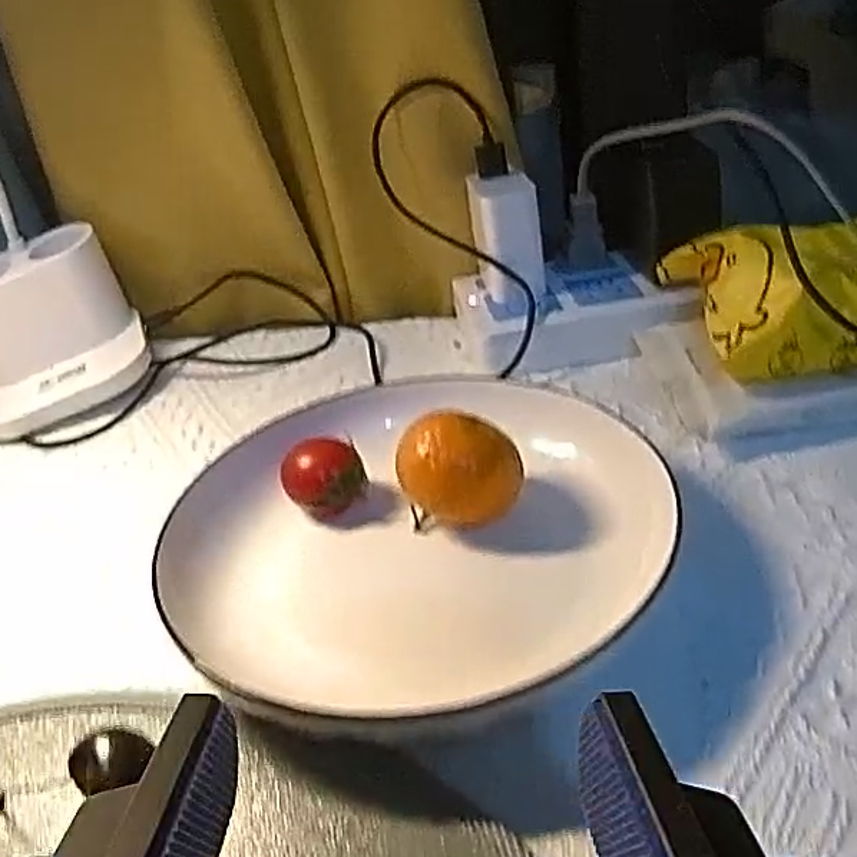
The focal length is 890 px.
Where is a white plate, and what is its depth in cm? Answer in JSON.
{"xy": [563, 589], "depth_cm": 28.8}
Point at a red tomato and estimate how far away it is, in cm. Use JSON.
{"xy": [324, 477], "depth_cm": 32.5}
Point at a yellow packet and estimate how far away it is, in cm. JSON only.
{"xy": [833, 291], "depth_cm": 31.9}
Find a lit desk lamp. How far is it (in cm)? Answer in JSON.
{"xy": [52, 347], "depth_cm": 45.7}
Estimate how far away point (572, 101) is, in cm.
45.7
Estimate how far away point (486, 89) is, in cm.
39.2
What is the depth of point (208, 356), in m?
0.485
